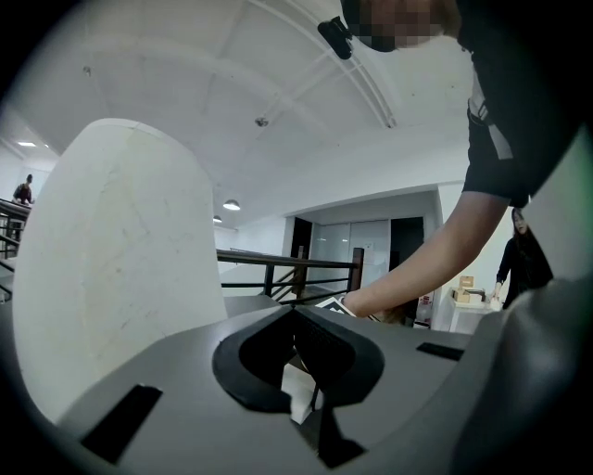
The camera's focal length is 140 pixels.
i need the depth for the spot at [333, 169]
2.70 m.
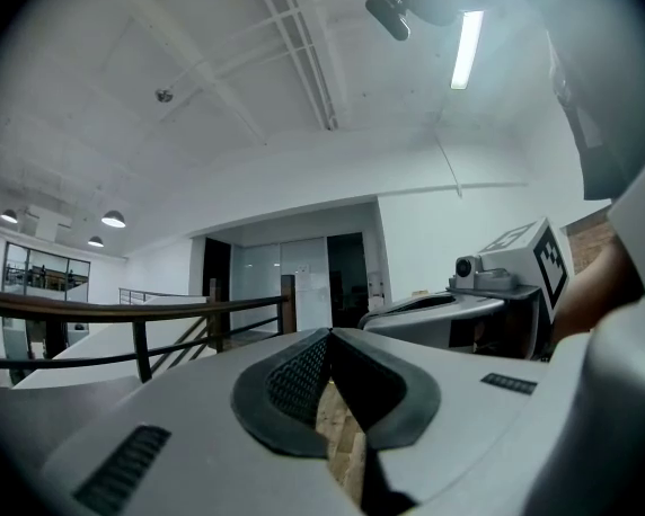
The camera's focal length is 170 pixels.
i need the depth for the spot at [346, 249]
4.01 m.
